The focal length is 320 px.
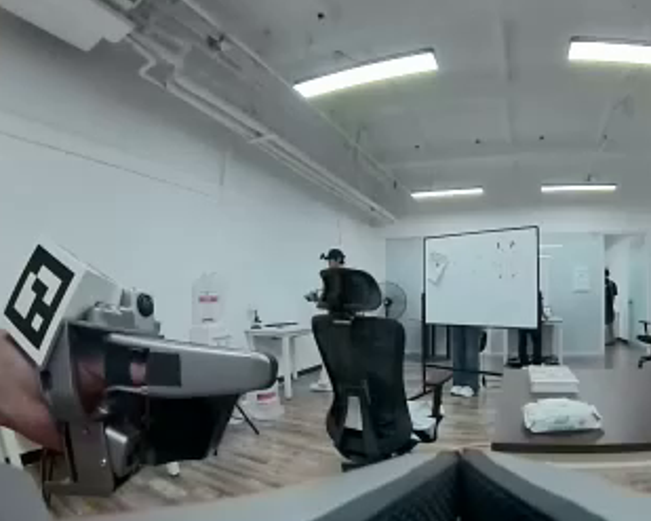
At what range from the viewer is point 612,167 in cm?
397.4

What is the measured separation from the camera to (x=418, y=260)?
596.8 centimetres

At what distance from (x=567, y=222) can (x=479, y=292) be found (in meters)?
3.465

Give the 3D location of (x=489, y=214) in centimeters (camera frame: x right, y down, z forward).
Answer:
(289.3, -91.9, 525.6)

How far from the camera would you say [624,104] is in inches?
106.67

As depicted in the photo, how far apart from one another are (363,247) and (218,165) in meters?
3.215

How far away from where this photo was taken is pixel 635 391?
0.654 m

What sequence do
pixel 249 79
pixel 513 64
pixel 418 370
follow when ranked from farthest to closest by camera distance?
pixel 418 370 → pixel 249 79 → pixel 513 64

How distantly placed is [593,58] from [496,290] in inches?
80.01

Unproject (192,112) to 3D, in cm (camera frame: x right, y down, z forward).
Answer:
(-144.7, -150.4, 341.5)

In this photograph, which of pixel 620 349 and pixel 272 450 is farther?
pixel 620 349

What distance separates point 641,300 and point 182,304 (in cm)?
656.4

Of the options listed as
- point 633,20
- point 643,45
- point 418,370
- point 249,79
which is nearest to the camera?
point 643,45

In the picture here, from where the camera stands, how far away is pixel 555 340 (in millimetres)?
3953

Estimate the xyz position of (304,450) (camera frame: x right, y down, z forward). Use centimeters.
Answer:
(-23.7, 136.2, 221.0)

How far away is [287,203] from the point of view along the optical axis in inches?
180.38

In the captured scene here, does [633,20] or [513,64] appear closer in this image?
[633,20]

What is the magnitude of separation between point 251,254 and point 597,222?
5.450 meters

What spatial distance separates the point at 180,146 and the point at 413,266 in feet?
14.144

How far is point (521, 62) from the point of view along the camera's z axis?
281.8 cm

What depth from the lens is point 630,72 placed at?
7.288 ft

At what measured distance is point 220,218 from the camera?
3700 millimetres
